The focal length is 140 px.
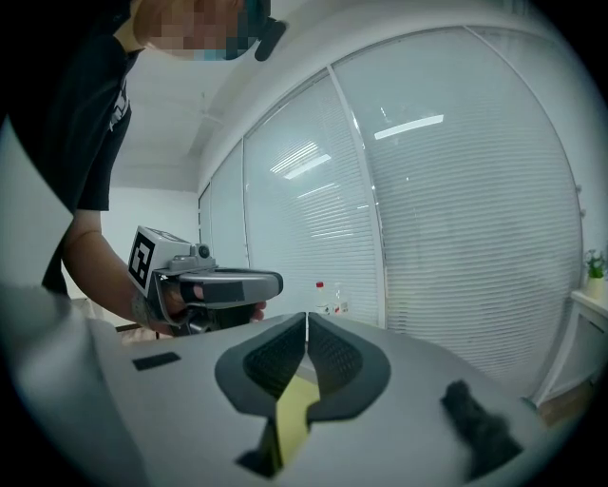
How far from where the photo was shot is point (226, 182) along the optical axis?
154.8 cm

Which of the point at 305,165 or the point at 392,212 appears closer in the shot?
the point at 392,212

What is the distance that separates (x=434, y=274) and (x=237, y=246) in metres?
1.560

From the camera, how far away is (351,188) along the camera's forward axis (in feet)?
2.230

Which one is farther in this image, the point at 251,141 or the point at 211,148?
the point at 211,148

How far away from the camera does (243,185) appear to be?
4.219ft

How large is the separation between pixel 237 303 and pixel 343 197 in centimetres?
70.2

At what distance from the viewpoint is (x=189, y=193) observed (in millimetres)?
2342

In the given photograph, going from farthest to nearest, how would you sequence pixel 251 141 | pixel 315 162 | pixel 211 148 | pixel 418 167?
pixel 211 148
pixel 251 141
pixel 315 162
pixel 418 167

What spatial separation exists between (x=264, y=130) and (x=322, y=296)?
1.427m

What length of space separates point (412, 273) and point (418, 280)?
0.039 metres

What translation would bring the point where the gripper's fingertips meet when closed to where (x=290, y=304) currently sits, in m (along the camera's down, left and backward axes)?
(0.407, 0.107, -0.884)

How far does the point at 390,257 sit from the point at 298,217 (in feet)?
1.871

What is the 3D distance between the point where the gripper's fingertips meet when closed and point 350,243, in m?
0.641

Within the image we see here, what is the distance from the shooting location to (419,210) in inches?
20.01

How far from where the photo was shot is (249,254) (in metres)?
1.262

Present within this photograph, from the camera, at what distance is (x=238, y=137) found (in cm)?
135.6

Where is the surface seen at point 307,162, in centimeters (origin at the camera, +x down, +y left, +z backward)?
(-50.0, -0.9, -83.4)

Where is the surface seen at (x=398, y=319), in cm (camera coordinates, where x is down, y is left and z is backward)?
(36.9, -44.1, -56.4)

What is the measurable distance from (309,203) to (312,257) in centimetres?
32.5

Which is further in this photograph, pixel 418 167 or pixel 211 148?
pixel 211 148

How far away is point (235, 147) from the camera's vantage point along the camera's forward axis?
1.434 m

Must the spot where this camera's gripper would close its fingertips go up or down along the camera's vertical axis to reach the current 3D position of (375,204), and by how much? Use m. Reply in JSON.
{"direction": "up", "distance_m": 0.228}

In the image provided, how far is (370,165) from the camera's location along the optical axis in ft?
2.032

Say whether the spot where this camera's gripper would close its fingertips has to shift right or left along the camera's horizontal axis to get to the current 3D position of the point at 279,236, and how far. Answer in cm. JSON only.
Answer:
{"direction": "left", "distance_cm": 17.8}

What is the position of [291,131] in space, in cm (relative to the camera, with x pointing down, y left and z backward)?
(-81.3, 10.8, -90.6)

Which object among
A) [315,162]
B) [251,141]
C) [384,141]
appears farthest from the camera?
[251,141]
